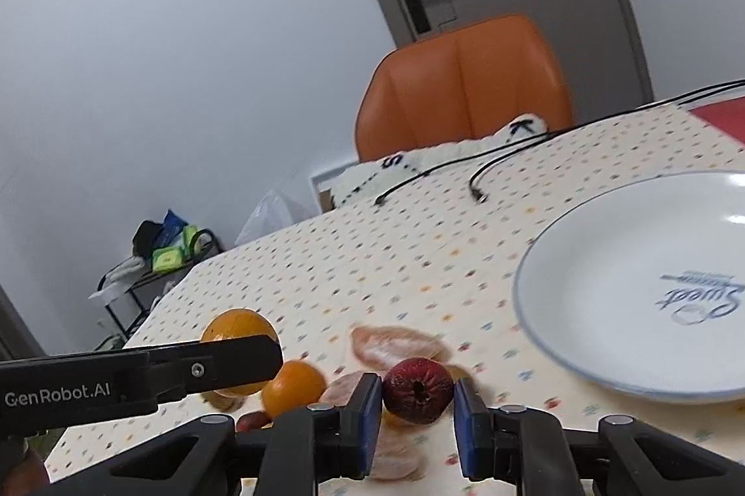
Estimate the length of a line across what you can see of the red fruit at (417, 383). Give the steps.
Real span: about 1.9 cm
Edges: (417, 358), (417, 424)
Span in the image = 424 - 358 = 66 px
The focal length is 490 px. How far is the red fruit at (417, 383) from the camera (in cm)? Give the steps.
Distance from the camera = focal length * real span / span in the image = 490 * 1.9 / 66 = 14.1 cm
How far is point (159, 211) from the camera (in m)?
1.937
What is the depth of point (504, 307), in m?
0.324
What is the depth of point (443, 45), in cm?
98.5
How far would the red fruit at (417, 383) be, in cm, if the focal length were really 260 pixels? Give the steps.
Distance from the camera = focal length * real span / span in the image = 260 * 1.9 / 66 = 7.5 cm
